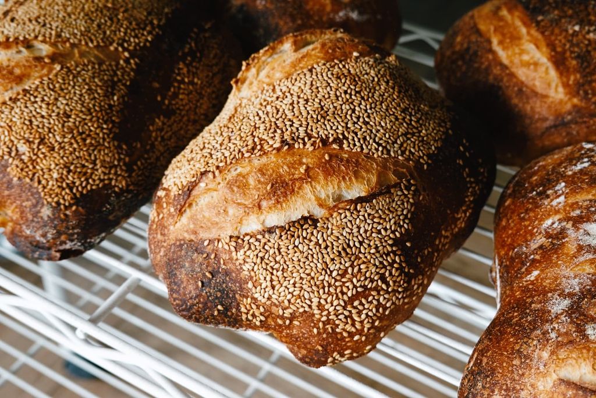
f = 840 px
Query: What is the distance between pixel (x=457, y=71) and the sesame seed bread loaf at (x=318, y=199), measured point to point? Use a full sentence.
Result: From pixel (x=457, y=71) to the sesame seed bread loaf at (x=318, y=199) it is 172 mm.
Query: i need the depth for pixel (x=457, y=71)
Use a full sentence.
Result: Measured from the camera, pixel (x=457, y=71) is 550 mm away.
Query: is pixel (x=262, y=67) further away than 370 mm from cam
Reply YES or NO.
Result: YES
Query: What is the distance between the camera and the sesame seed bread loaf at (x=318, y=199)? Use a full sentence.
Result: Along the camera's viewing axis, the sesame seed bread loaf at (x=318, y=199) is 434 mm out.
